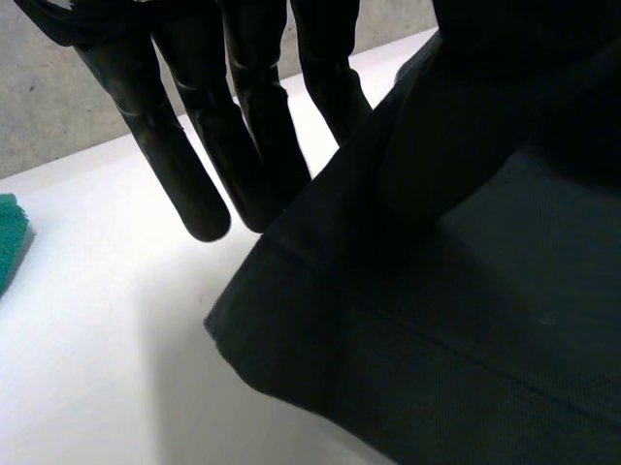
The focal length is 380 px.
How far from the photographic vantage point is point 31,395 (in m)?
0.165

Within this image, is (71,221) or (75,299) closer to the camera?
(75,299)

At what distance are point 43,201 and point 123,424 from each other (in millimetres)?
344

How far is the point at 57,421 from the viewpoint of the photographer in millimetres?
150

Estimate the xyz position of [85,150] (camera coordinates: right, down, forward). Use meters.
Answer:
(-0.346, -0.131, 0.580)

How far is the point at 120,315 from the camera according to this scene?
20.1cm

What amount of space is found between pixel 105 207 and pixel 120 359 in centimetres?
20.8

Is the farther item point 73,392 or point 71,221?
point 71,221

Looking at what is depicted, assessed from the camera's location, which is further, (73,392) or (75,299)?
(75,299)

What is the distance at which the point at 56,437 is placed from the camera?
0.145 metres

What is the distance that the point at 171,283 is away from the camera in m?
0.216

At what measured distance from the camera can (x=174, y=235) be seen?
264 millimetres

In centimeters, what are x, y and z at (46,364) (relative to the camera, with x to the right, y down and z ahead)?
(-12.7, 6.2, 18.0)

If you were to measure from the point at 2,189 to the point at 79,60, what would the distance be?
212 mm

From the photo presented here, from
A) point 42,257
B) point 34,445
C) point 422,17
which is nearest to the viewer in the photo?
point 34,445

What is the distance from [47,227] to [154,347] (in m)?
0.227

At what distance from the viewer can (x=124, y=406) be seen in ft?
0.496

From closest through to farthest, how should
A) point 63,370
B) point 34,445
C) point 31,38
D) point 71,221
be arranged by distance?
point 34,445
point 63,370
point 71,221
point 31,38

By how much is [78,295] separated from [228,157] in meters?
0.156

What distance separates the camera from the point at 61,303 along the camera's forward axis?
0.725ft

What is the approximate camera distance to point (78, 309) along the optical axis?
0.698 feet

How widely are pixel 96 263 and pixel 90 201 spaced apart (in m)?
0.138

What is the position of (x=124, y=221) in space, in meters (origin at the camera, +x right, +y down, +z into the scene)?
(-0.149, -0.012, 0.302)
